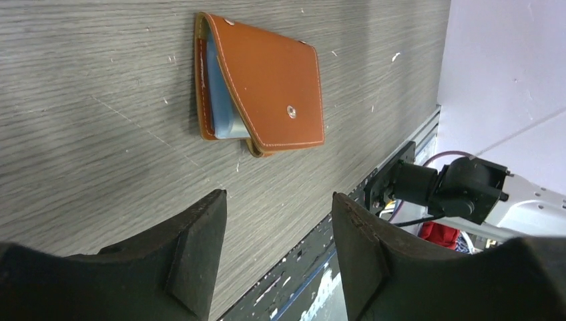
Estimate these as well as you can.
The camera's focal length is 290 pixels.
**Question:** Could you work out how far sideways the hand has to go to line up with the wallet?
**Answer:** 0.5 inches to the left.

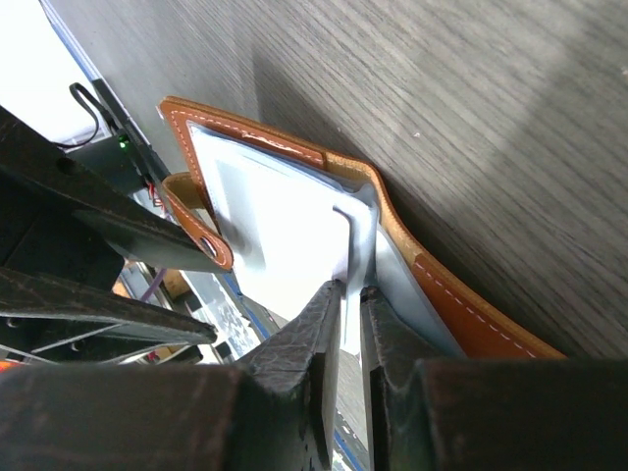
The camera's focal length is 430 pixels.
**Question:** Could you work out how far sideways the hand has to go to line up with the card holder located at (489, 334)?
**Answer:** 1.3 inches to the right.

